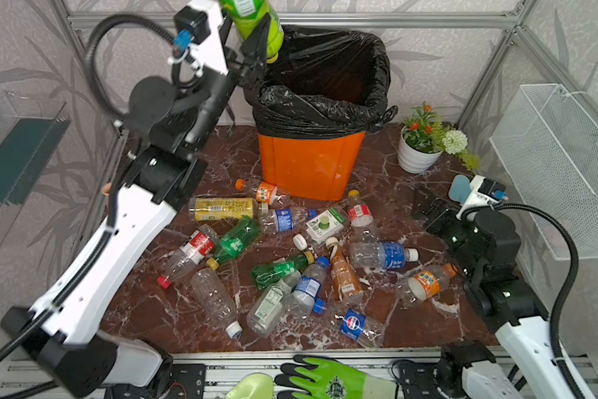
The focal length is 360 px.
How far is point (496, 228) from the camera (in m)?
0.55
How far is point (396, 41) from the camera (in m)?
1.04
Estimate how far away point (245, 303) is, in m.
0.85
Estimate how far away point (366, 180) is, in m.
1.09
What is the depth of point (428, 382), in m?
0.75
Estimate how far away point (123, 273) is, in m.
0.44
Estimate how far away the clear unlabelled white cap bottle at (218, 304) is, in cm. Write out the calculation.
Edges: (199, 270), (237, 337)
Actual span ≈ 17.4 cm
Apparent span = √((237 - 199)² + (337 - 270)²) = 77 px
Distance = focal length · actual span / apparent span = 360 · 17.4 / 77 = 81.4 cm
